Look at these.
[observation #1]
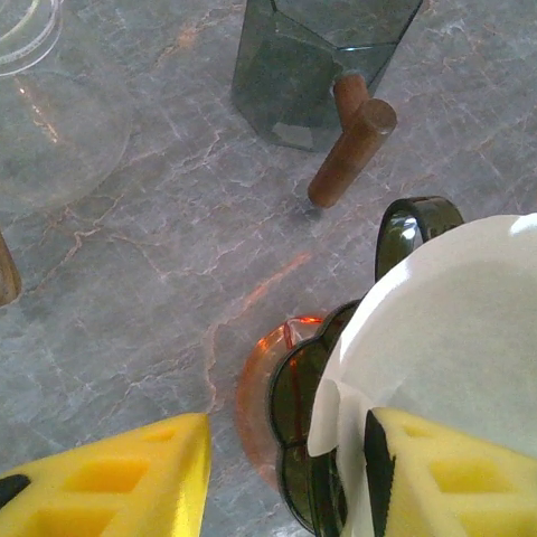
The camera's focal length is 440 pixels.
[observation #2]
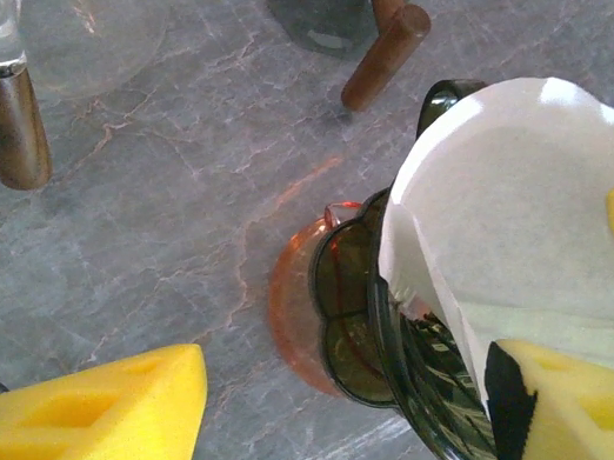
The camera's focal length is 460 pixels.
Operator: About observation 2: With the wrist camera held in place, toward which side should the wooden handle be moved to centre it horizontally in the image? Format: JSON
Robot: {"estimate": "right"}
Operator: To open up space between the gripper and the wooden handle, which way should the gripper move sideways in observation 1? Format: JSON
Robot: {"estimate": "left"}
